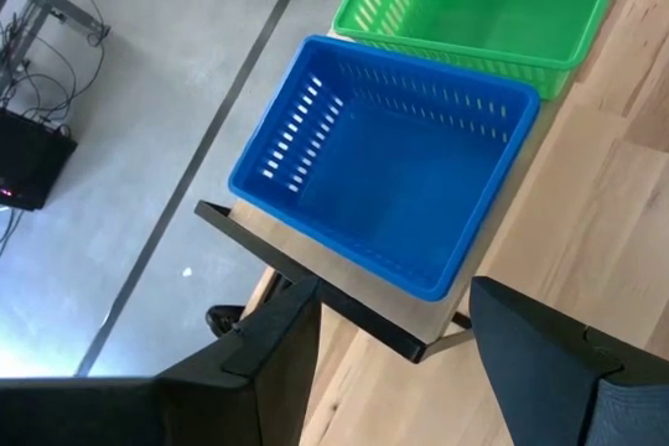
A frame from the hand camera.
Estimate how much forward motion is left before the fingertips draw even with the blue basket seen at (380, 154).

Approximately 176 millimeters.

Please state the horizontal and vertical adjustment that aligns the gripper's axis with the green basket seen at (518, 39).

Right 91 millimeters and up 82 millimeters.

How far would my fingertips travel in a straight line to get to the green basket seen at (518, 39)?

Approximately 233 millimeters.

